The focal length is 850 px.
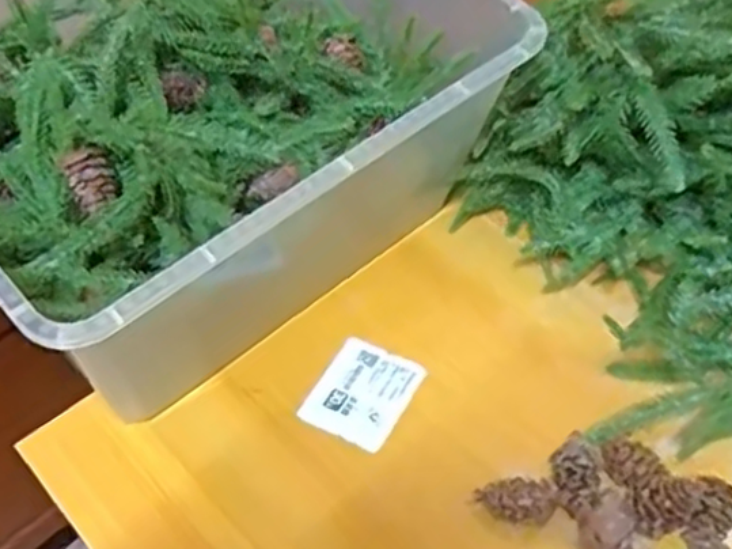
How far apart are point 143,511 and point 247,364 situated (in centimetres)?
9.6

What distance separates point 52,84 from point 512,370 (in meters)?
0.282

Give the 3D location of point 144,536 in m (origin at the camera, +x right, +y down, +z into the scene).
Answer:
(-0.106, 0.125, 0.408)

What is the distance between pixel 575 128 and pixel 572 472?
0.191 metres

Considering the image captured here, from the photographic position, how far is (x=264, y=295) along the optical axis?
0.489m

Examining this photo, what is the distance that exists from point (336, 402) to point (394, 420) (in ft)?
0.107

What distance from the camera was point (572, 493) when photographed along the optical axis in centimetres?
39.4

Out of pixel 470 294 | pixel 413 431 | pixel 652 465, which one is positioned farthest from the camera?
pixel 470 294

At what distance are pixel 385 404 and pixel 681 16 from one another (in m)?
0.286

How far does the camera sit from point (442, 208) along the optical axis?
54.9 centimetres

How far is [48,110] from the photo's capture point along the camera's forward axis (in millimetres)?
415

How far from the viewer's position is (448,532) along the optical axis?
401mm

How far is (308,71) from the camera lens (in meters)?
0.500

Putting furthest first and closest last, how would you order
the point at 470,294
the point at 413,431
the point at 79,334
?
the point at 470,294, the point at 413,431, the point at 79,334

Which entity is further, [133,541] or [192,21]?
[192,21]

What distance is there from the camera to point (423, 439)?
43.9cm

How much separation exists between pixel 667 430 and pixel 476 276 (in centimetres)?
14.5

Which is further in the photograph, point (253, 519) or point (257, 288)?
point (257, 288)

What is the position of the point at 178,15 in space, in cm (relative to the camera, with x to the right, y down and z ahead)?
(-10.0, -13.8, 45.4)

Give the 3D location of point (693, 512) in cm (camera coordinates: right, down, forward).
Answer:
(14.8, 10.7, 38.5)

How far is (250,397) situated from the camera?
45.4 cm

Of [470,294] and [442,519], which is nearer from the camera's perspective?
[442,519]

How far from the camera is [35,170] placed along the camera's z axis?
41.1 centimetres
